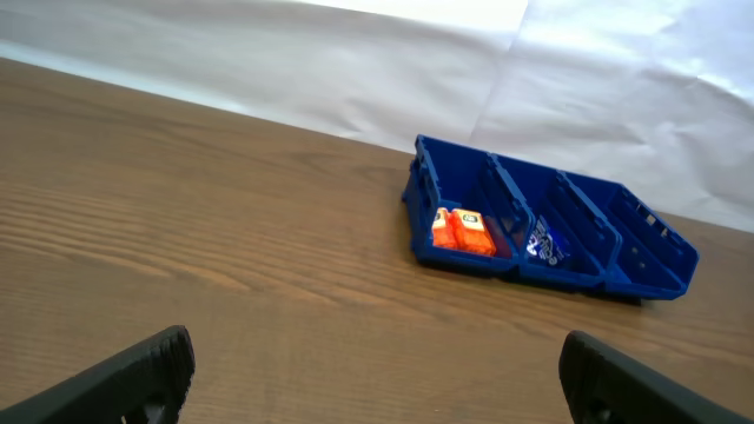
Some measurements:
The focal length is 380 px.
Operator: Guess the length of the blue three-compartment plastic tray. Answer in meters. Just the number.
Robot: 0.321
